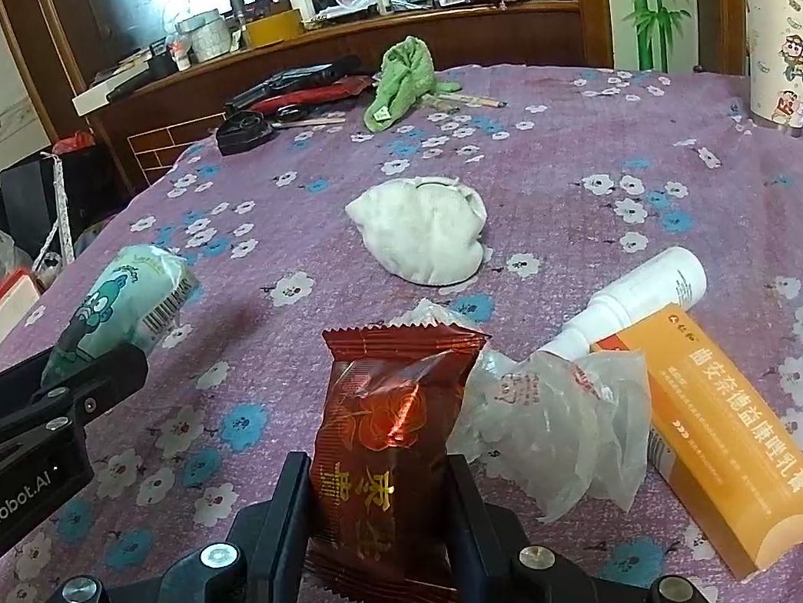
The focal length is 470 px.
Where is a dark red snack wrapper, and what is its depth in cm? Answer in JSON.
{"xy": [385, 468], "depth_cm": 9.9}
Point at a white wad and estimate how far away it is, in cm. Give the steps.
Location: (419, 229)
Endpoints: (359, 231), (482, 231)
Size in pixels = 482 - 359 = 123 px
Physical size ≈ 6.3 cm
Distance from the camera = focal length × physical size / size in pixels = 470 × 6.3 / 123 = 24.1 cm
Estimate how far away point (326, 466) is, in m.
0.109
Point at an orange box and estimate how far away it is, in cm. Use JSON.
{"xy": [734, 444], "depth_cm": 11.5}
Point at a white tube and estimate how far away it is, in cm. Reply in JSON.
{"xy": [642, 298], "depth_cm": 17.5}
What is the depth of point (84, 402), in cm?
13.6
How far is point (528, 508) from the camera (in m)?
0.147
